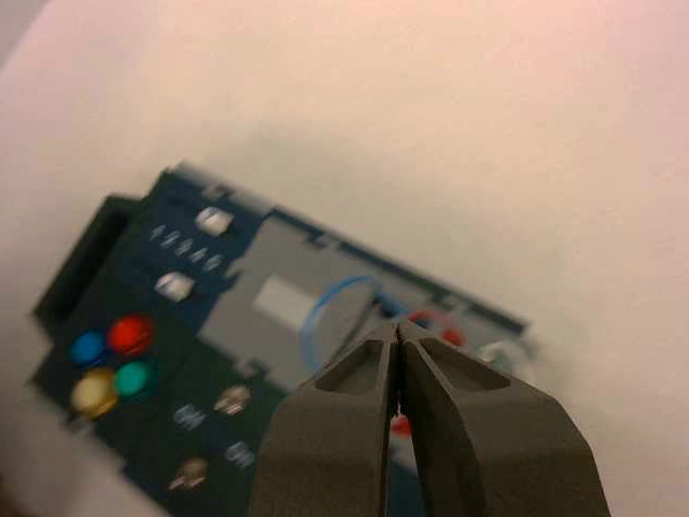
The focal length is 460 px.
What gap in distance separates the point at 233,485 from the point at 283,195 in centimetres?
22.1

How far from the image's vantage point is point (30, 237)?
0.504 metres

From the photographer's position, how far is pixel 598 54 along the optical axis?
336 millimetres

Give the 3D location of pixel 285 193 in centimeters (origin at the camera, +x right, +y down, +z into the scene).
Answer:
(-4.9, -5.5, 39.1)

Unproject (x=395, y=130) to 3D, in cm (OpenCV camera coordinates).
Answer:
(4.3, -10.5, 37.6)

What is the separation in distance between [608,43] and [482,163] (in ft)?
0.435

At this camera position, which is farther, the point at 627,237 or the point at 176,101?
the point at 176,101

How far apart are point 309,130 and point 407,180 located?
0.341 ft

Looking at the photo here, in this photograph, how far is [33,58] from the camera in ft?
1.941

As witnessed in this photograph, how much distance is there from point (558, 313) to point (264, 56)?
0.354m

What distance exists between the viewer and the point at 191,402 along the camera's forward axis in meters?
0.313

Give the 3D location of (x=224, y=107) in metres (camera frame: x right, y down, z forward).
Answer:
(-0.116, -0.148, 0.453)

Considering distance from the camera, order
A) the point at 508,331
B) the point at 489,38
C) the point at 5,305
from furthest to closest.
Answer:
the point at 5,305
the point at 489,38
the point at 508,331

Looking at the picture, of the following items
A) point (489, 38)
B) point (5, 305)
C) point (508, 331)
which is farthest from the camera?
point (5, 305)

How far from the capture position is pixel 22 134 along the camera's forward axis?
0.556 meters

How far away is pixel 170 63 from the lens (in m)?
0.513

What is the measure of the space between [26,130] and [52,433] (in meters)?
0.353

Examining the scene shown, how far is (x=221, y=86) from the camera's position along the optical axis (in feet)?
1.519

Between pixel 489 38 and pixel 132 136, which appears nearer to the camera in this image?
pixel 489 38

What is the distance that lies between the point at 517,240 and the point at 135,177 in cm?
38.4

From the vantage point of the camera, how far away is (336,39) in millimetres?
424

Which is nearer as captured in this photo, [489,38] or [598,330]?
[598,330]

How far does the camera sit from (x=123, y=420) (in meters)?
0.323
